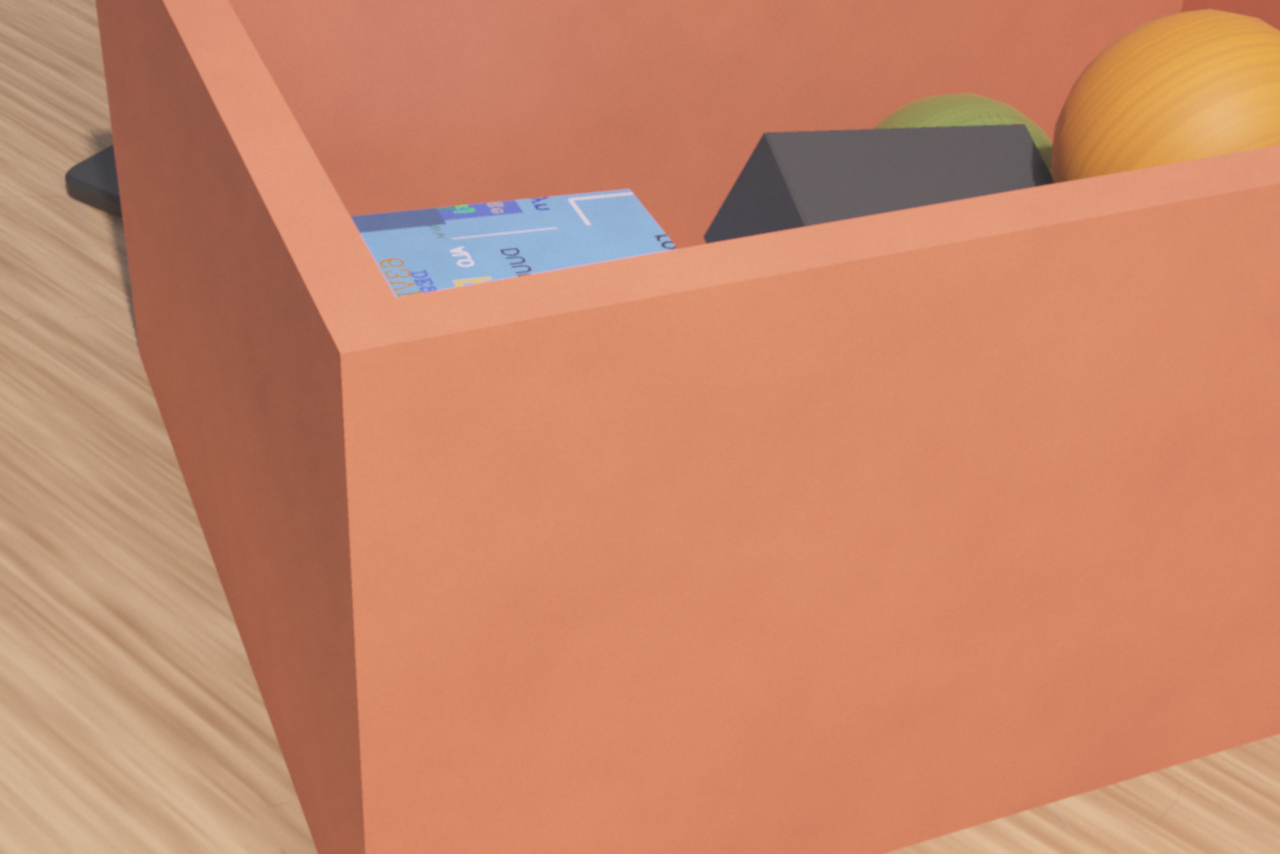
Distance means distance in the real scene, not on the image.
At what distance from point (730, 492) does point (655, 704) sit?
2.10 inches

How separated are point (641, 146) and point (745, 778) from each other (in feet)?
0.850

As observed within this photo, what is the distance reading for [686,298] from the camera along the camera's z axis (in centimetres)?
32.8

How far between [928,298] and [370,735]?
13.3cm

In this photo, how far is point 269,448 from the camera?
1.287 feet

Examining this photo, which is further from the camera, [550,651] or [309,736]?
[309,736]

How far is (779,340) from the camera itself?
342 mm

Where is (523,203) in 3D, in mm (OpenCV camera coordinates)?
(-34, -66, 561)

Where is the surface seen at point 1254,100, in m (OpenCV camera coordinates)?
(0.152, -0.081, 0.470)

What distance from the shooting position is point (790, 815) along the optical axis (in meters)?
0.426

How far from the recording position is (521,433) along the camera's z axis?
0.331 metres

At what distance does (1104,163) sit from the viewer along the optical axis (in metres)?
0.484

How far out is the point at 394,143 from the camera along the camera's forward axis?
0.573 meters

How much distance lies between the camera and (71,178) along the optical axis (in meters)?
0.668

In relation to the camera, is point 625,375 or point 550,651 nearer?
point 625,375

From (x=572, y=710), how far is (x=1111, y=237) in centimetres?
13.9

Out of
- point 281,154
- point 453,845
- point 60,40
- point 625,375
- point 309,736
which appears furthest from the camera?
point 60,40

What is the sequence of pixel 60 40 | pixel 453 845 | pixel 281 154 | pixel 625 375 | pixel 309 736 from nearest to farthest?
pixel 625 375
pixel 281 154
pixel 453 845
pixel 309 736
pixel 60 40

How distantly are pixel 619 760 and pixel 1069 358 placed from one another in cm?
12.3

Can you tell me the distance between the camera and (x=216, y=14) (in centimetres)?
40.6

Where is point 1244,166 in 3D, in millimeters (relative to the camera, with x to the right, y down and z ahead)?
(119, -51, 375)

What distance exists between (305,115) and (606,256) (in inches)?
3.92
